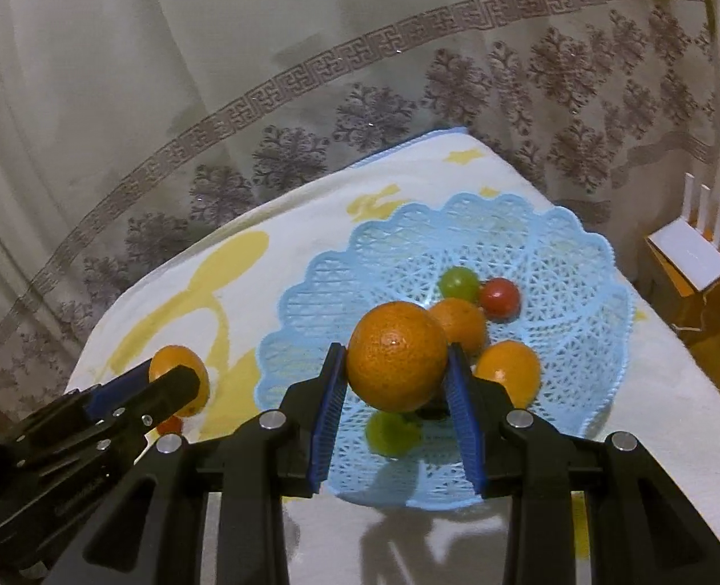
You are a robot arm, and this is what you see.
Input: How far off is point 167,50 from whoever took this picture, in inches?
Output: 15.8 in, roughly.
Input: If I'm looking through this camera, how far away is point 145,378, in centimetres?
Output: It's roughly 17.6 cm from the lens.
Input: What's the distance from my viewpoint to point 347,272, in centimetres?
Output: Somewhere near 26.6 cm.
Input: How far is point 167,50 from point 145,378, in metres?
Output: Close to 0.522 m.
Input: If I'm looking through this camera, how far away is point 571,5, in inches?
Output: 12.1 in, roughly.
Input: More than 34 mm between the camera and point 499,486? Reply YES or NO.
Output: YES
